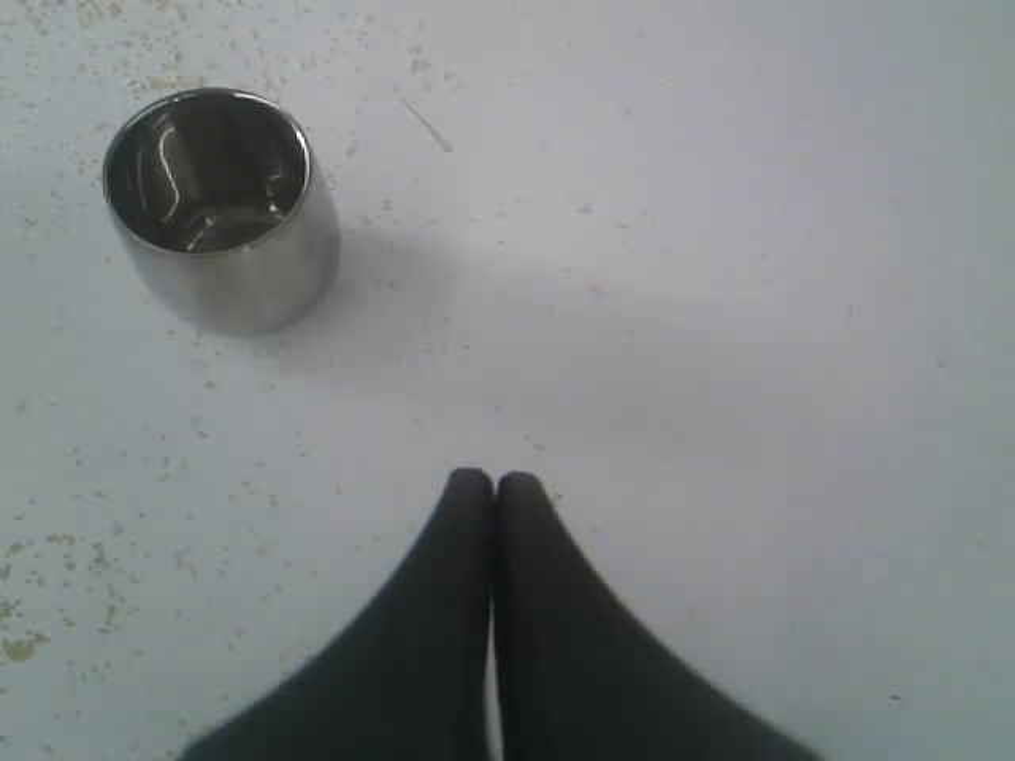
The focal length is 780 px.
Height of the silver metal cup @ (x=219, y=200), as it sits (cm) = 8.0
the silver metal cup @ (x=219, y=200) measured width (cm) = 7.0
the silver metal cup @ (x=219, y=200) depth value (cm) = 32.7
